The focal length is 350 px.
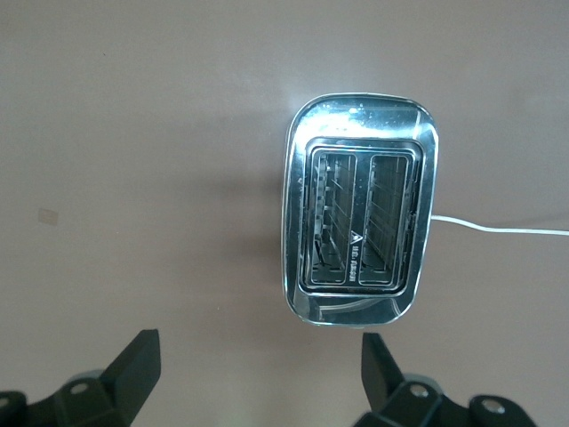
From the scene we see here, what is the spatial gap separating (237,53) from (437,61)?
11.33 inches

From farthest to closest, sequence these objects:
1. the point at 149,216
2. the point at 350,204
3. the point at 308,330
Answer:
the point at 308,330, the point at 149,216, the point at 350,204

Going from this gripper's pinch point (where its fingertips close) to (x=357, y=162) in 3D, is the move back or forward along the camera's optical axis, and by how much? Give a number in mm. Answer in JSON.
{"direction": "forward", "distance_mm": 184}

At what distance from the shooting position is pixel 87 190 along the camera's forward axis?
1.720ft

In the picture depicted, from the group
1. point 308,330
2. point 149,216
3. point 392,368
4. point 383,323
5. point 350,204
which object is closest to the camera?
point 392,368

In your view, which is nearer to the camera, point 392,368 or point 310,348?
point 392,368

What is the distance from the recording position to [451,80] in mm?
499

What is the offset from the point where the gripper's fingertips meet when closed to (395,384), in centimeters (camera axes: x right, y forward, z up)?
(4.8, -4.8, 0.2)

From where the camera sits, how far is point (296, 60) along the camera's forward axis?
0.488 metres

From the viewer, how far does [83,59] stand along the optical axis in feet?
1.579

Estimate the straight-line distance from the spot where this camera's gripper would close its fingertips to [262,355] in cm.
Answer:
47.5

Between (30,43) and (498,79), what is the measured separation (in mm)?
669

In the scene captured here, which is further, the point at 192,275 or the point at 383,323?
the point at 192,275

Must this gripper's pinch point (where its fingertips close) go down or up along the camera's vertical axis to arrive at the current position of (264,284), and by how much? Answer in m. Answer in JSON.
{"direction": "down", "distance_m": 0.055}

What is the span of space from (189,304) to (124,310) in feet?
0.364

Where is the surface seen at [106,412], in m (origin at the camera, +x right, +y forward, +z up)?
(-0.048, 0.091, -0.053)

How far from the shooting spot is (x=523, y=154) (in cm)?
52.7

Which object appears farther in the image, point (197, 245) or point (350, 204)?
point (197, 245)

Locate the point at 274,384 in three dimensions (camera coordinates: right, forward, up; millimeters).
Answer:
(-22, 615, -305)

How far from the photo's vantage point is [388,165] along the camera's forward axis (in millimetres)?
382

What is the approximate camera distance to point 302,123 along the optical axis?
0.337 m

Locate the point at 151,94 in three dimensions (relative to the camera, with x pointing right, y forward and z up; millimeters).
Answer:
(-195, 495, 174)

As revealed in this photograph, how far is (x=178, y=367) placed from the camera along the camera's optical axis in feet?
1.975

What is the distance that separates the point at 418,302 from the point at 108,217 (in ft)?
1.722

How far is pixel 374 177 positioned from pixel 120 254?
41.1 centimetres

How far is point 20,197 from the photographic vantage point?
1.715ft

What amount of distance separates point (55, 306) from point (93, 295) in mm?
69
